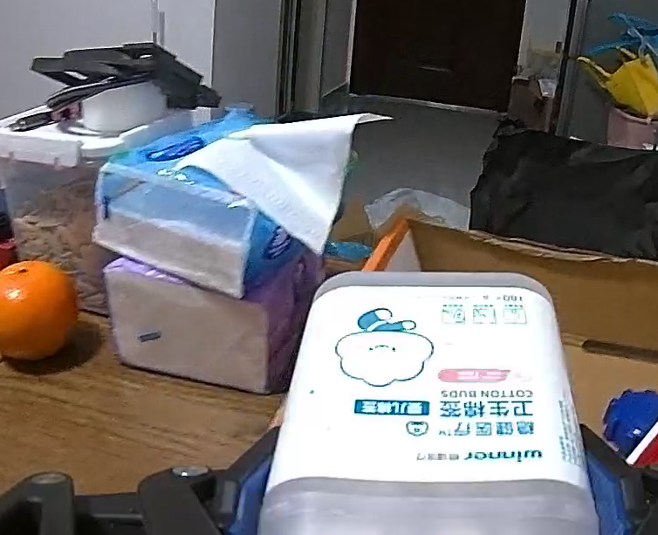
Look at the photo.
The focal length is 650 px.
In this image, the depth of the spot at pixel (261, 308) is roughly 0.35 m.
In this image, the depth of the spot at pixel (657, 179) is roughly 1.34 m.
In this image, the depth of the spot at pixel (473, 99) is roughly 4.57 m.
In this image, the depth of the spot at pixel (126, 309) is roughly 0.37 m.
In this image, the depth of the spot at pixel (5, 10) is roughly 2.72 m.
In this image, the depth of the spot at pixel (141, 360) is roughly 0.38 m.
